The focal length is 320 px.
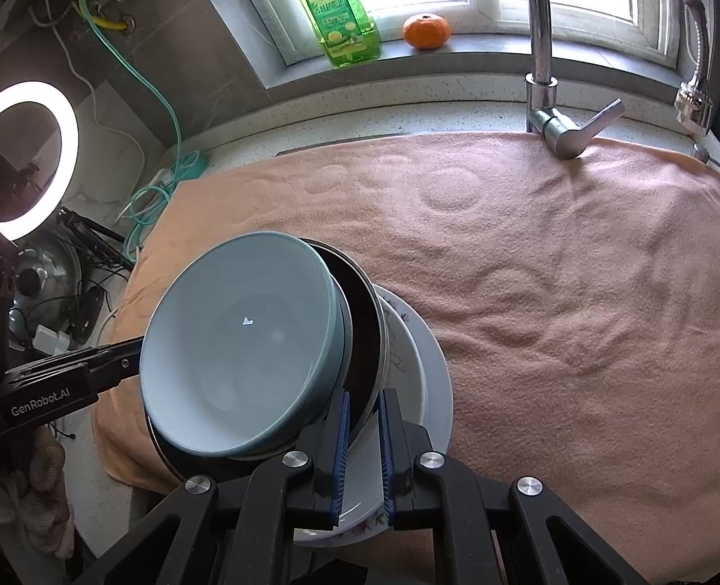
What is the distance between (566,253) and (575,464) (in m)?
0.166

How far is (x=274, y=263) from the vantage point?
14.9 cm

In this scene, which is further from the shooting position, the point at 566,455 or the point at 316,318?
the point at 566,455

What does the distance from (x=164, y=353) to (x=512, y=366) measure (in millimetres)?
220

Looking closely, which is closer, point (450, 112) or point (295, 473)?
point (295, 473)

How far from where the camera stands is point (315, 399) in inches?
4.45

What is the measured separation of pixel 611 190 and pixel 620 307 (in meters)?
0.128

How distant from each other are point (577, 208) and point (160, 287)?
0.499 m

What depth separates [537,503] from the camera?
0.054 m

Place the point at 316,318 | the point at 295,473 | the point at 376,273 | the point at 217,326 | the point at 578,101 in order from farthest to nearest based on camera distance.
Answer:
the point at 578,101 > the point at 376,273 > the point at 217,326 > the point at 316,318 > the point at 295,473

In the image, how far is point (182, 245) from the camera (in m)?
0.398

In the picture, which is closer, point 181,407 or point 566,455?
point 181,407

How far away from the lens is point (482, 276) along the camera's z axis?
239 millimetres

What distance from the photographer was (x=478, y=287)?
23.6cm

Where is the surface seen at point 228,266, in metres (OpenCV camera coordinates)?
(-0.070, -0.015, 0.158)

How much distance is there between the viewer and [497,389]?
0.641ft

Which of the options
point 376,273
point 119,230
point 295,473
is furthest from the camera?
point 119,230

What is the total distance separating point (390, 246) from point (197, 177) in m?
0.508

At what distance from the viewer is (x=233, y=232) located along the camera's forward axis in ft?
1.198

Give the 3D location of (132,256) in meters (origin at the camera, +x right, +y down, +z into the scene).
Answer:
(-0.450, -0.081, 0.511)

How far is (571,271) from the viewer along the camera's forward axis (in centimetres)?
21.6

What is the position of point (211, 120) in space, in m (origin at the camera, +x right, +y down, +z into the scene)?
(-0.319, -0.379, 0.563)

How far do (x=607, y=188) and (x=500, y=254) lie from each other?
0.150 m
